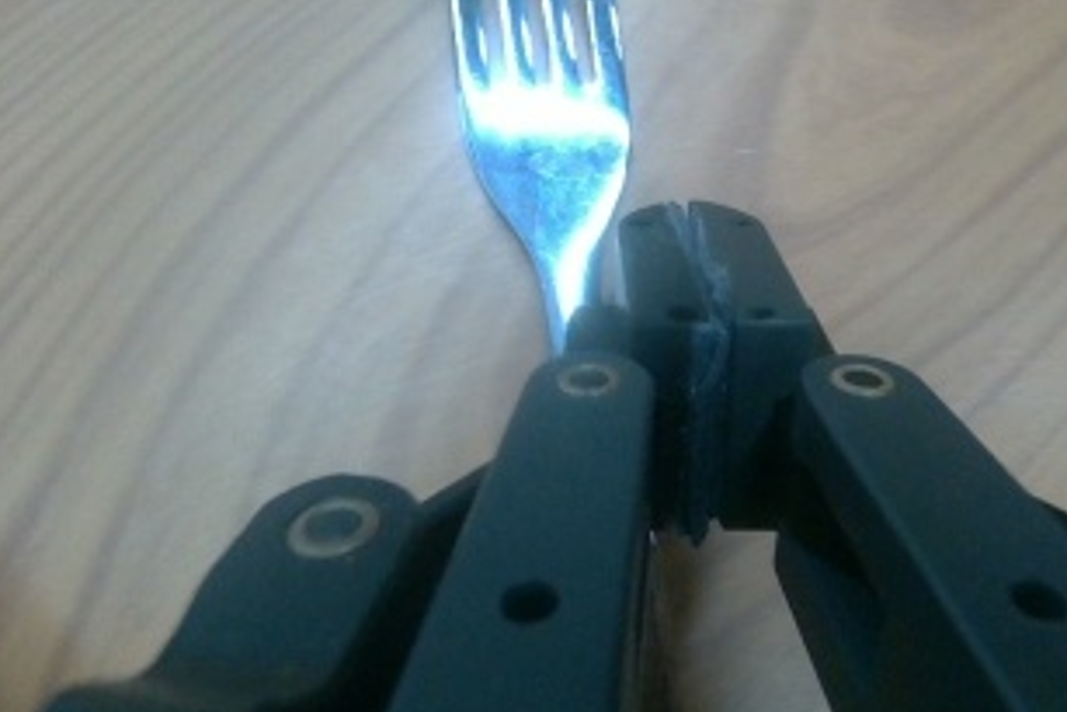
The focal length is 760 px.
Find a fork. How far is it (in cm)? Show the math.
Position in the image: (543, 133)
Edge pixels: (464, 135), (626, 122)
Apparent span = √((626 − 464)² + (135 − 122)²) = 163 px
Physical span ≈ 2.4 cm
Depth = focal length × physical span ÷ apparent span = 760 × 2.4 ÷ 163 = 11.2 cm
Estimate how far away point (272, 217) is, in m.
0.10
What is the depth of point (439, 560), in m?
0.07
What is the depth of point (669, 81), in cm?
11.3
